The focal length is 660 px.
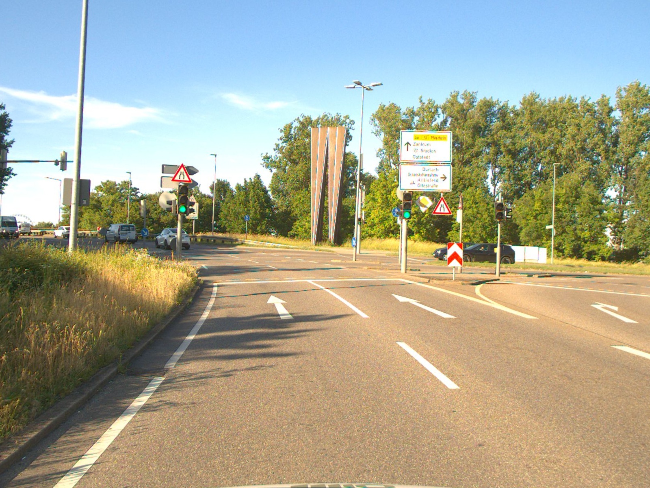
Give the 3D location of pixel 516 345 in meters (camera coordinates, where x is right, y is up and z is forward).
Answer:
(2.87, -1.44, 9.91)

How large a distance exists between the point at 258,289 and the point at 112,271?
6444mm

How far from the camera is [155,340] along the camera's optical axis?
976cm

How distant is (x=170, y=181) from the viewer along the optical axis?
26294mm

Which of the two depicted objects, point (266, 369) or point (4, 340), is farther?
point (266, 369)

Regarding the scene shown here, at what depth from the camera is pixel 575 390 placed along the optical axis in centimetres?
691

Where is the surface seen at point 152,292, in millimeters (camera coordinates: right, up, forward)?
(-3285, -883, 12436)

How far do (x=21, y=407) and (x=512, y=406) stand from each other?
14.1 ft

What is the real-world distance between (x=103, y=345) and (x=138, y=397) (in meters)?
1.64

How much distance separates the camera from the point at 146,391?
6.64 meters

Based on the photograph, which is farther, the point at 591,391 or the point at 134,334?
the point at 134,334

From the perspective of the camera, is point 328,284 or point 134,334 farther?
point 328,284

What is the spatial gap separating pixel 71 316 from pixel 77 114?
809cm

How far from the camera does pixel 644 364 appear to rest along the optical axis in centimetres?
857

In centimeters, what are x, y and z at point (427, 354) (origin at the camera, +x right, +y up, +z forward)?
(137, -142, 889)

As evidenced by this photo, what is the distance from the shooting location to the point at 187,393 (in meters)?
6.54

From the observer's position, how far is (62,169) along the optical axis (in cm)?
4213

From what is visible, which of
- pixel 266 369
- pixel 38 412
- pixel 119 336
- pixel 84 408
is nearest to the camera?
pixel 38 412

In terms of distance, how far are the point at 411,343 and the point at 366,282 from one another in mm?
11981

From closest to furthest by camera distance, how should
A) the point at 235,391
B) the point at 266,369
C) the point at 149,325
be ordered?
the point at 235,391, the point at 266,369, the point at 149,325

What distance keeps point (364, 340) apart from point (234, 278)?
14.7 m

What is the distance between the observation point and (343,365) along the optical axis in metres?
8.07

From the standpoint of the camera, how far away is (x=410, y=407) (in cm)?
609
